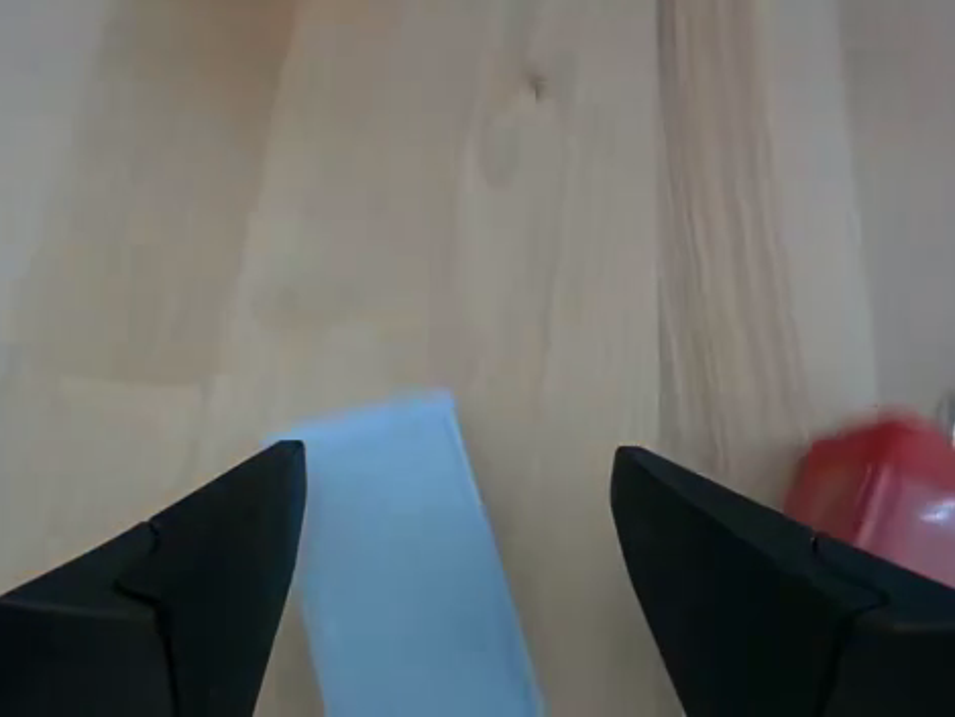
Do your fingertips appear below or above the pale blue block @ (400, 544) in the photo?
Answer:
above
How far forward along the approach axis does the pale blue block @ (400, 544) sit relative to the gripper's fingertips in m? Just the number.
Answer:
0.009
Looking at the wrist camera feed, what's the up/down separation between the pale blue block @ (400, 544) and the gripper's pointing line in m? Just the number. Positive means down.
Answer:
+0.021
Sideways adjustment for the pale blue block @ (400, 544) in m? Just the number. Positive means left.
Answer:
+0.009
